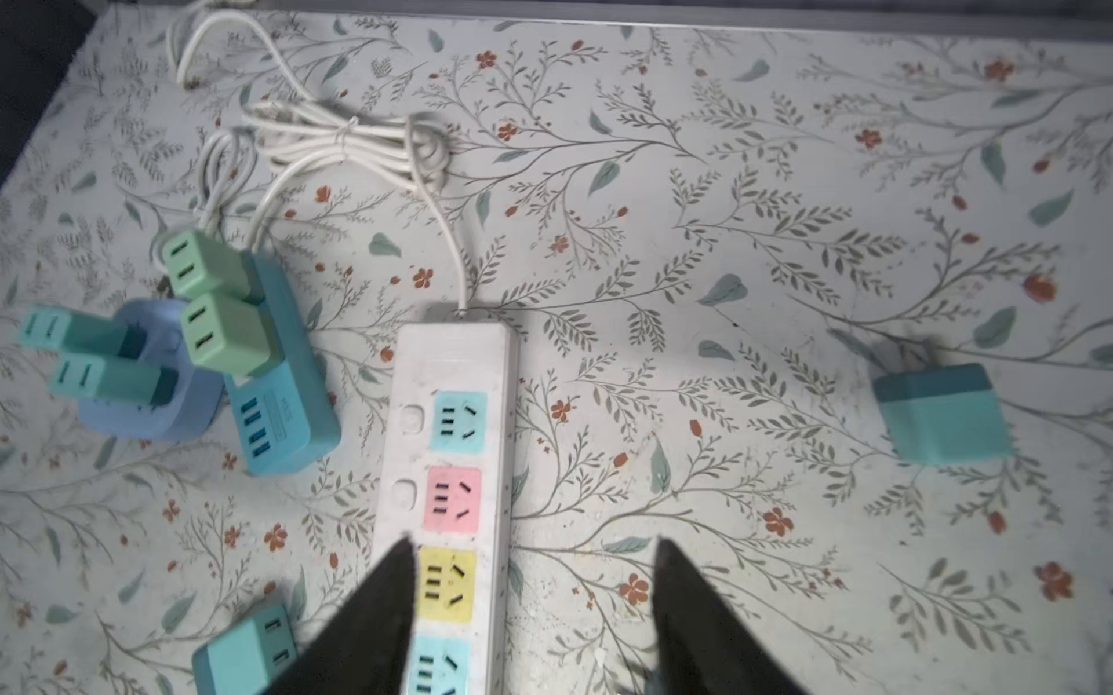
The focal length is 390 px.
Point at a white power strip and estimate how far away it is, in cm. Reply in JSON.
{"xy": [450, 423], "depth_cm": 24.0}
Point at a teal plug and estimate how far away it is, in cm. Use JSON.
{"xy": [941, 409], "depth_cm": 20.1}
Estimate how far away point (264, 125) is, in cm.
31.5
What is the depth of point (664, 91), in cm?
30.4
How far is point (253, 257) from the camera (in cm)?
29.5
